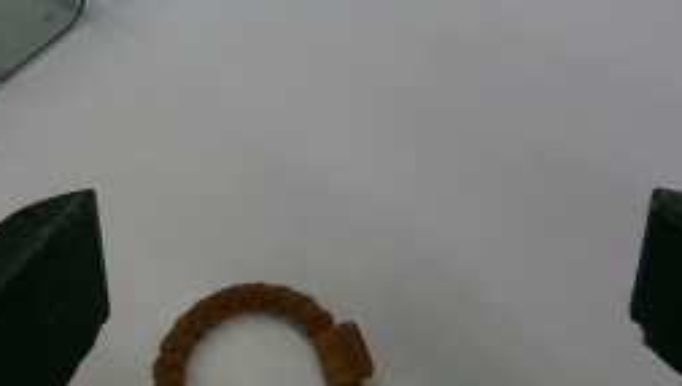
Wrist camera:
**Need depth of the point at <114, 168> from the camera. Answer in meters.**
0.188

**What's the z-distance of the point at <400, 122> from the camera (meters)?**
0.193

**How far back from the lens is the white table at <502, 52> (meters)?**
0.206

